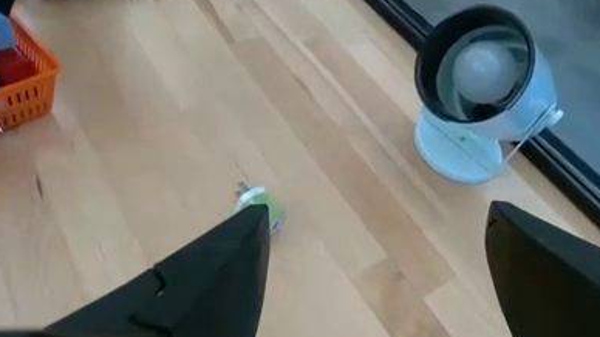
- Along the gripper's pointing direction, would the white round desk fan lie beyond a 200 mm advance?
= yes
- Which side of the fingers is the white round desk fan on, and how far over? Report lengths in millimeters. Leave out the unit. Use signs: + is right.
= +123
